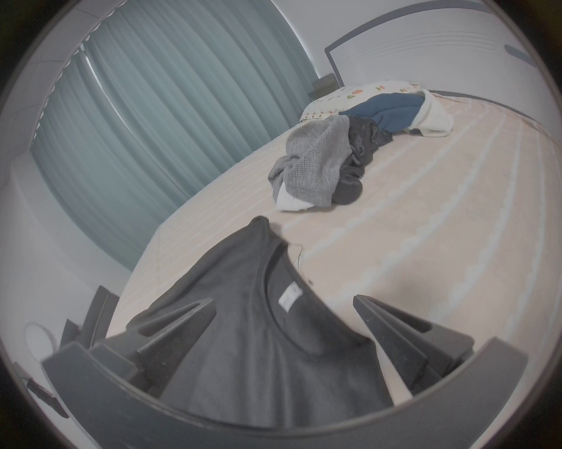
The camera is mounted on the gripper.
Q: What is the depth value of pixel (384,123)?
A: 289 millimeters
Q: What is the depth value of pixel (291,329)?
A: 146 millimeters
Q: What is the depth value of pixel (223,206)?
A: 521 millimeters
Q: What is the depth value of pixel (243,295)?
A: 203 millimeters
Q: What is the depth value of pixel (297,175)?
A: 228 millimeters
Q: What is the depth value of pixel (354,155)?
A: 268 millimeters
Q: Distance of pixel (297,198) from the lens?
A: 255 millimeters
